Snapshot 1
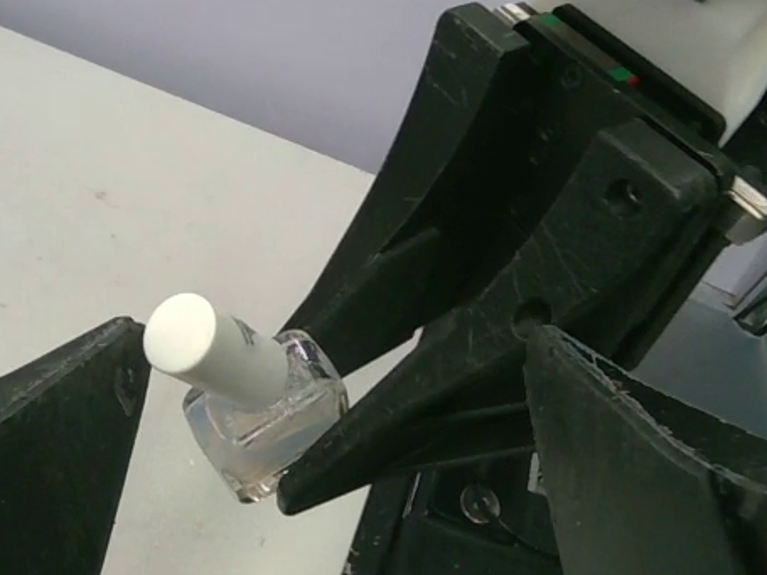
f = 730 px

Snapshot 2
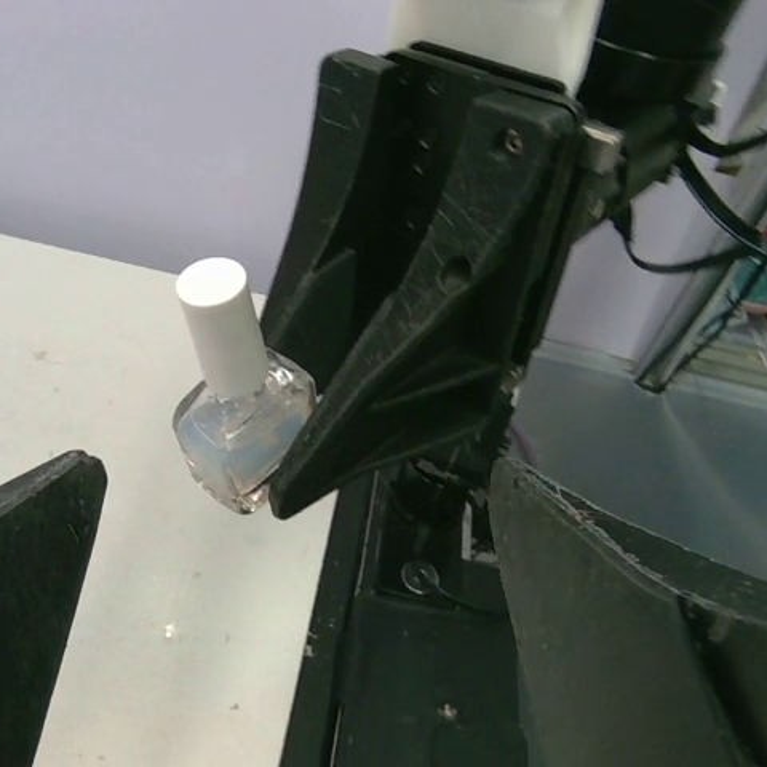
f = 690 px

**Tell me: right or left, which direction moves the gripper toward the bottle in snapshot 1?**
left

